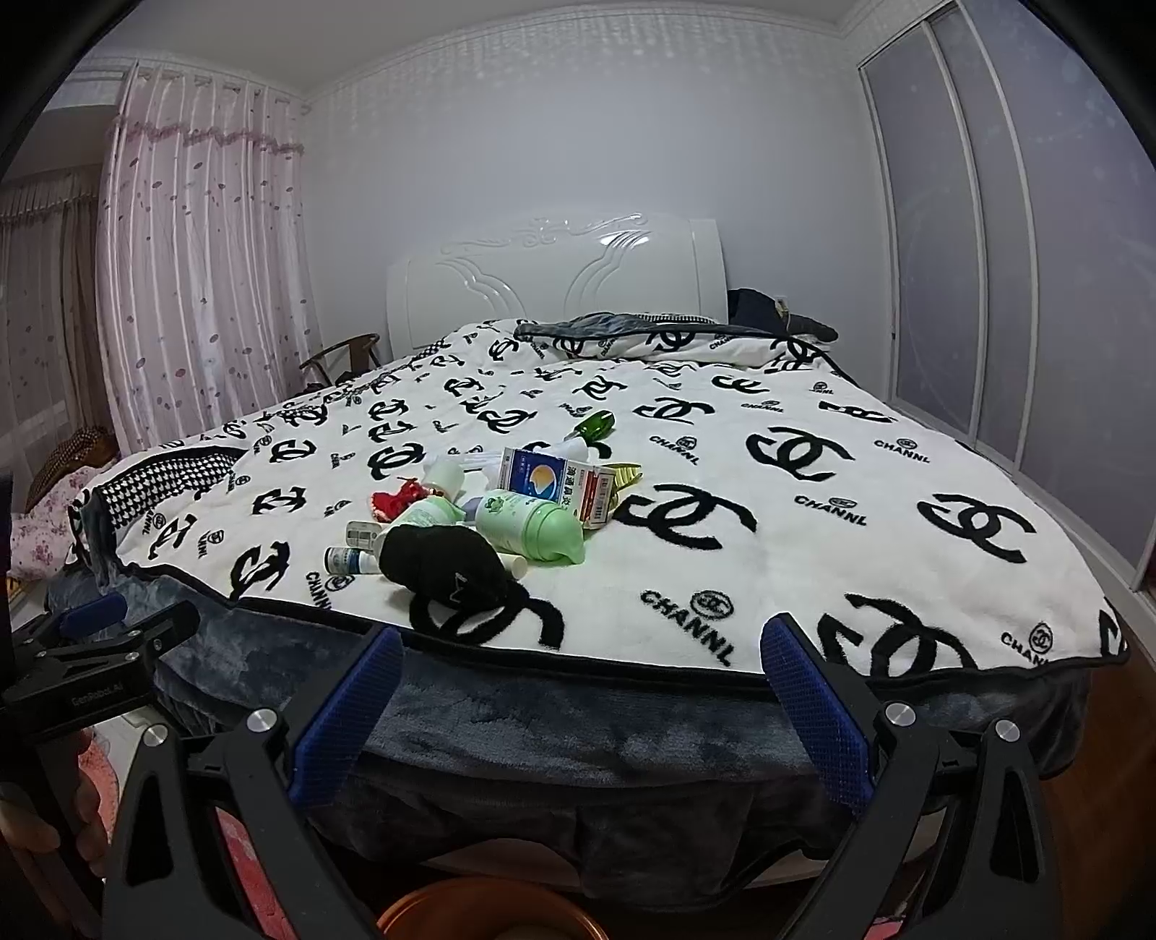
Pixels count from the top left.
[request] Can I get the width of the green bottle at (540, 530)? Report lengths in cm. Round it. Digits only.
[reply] 4
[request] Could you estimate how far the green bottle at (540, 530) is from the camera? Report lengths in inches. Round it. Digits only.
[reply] 13
